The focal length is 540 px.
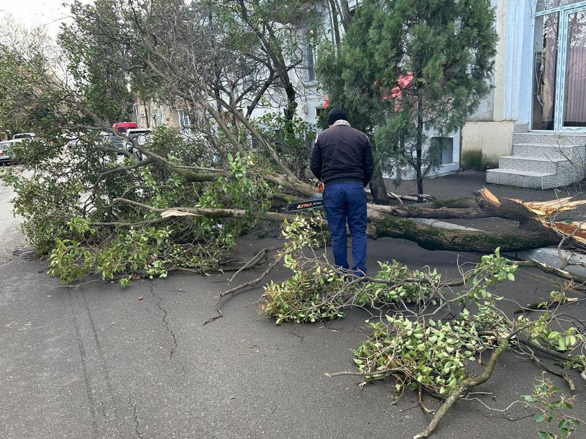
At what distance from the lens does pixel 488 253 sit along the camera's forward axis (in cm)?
607

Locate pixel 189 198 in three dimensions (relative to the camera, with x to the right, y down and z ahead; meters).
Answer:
(-1.40, -0.27, 7.38)

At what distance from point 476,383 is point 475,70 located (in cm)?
561

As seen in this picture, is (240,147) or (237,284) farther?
(240,147)

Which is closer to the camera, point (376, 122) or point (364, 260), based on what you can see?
point (364, 260)

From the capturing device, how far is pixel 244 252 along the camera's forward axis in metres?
7.57

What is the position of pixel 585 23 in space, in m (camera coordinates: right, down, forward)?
(5.63, -3.78, 10.26)

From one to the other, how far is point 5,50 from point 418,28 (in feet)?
18.5

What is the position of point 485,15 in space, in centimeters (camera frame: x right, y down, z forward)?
(268, -284, 748)

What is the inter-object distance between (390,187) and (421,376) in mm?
8549

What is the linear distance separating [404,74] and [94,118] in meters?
4.43

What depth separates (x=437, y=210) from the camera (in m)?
7.04

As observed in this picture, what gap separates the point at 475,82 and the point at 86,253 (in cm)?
570

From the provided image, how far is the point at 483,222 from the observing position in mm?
7762

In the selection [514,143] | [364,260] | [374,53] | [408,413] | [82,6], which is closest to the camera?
[408,413]

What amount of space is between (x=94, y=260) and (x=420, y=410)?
14.8 ft

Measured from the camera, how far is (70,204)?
768 centimetres

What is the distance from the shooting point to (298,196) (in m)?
7.24

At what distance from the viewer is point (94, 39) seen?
29.0 feet

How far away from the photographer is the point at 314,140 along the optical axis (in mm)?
10060

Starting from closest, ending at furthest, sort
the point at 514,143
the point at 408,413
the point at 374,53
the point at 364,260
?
the point at 408,413 < the point at 364,260 < the point at 374,53 < the point at 514,143

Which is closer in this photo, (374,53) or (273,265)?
(273,265)

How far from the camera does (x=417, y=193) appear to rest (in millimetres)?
9724
